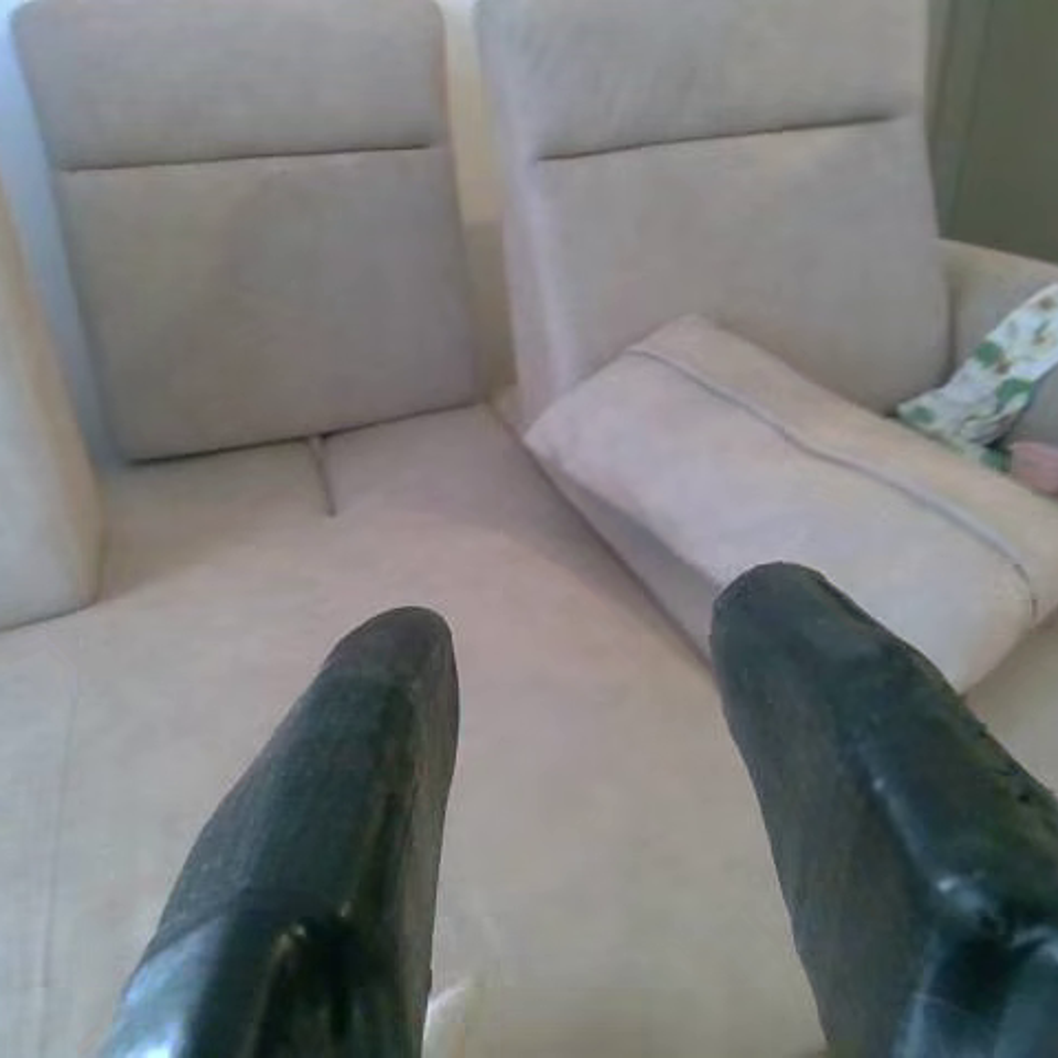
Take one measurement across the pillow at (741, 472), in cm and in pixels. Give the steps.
Real span ≈ 50.6 cm
Edges: (578, 386), (1033, 625)
Span in pixels = √((1033 - 578)² + (625 - 386)²) = 514 px
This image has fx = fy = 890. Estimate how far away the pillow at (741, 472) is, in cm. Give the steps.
Depth = focal length × real span / span in pixels = 890 × 50.6 / 514 = 87.6 cm
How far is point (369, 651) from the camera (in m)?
0.083
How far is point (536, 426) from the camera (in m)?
1.023
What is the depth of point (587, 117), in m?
1.012
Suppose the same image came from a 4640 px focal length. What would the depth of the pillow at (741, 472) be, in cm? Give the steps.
Depth = focal length × real span / span in pixels = 4640 × 50.6 / 514 = 456.8 cm
